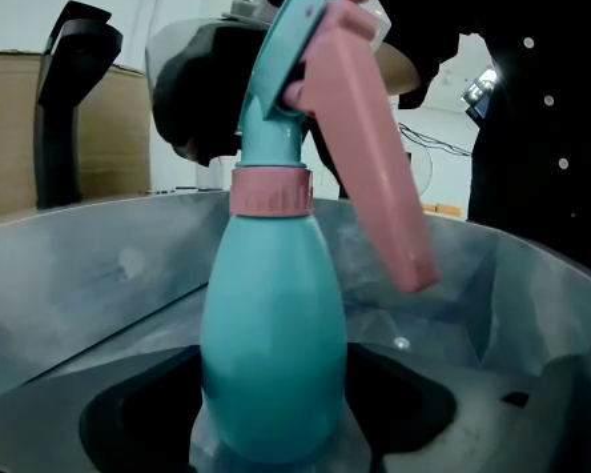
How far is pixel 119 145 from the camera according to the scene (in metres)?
0.223

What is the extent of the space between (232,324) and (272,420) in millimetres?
41

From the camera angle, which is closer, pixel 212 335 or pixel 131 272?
pixel 212 335

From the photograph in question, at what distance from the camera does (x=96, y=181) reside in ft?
0.662

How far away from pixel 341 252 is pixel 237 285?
7.76 inches

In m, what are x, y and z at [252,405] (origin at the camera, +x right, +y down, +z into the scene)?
(-0.014, 0.060, 0.057)

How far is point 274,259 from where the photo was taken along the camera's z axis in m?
0.060

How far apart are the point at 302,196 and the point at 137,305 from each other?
216 millimetres

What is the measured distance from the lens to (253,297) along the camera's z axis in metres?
0.059

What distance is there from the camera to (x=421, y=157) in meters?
2.605

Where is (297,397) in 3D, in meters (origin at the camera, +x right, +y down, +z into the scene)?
(0.002, 0.056, 0.058)

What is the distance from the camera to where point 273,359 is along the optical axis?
0.187ft

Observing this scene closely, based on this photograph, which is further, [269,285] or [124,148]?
[124,148]

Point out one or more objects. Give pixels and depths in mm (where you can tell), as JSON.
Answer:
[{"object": "pink collar", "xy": [270, 192], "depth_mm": 60}, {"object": "teal spray bottle", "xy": [270, 348], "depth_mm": 57}, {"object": "pink trigger", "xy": [373, 161]}]

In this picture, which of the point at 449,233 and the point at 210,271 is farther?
the point at 210,271

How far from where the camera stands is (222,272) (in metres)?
0.064

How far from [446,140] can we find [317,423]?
12.946 ft

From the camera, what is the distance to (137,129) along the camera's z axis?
9.59 inches
